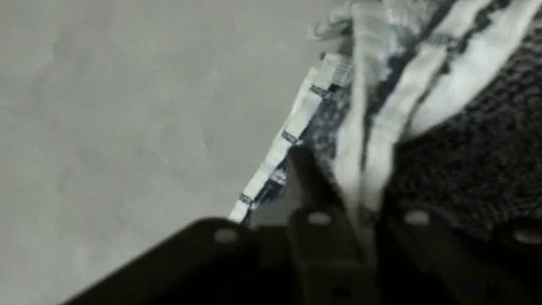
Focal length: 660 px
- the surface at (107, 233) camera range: 0.359 m
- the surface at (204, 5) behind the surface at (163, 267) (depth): 0.245 m
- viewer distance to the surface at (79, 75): 0.370 m
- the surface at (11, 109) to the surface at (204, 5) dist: 0.131 m
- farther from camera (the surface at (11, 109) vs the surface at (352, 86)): the surface at (11, 109)
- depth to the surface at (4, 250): 0.373 m
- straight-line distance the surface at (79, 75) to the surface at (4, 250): 0.110 m
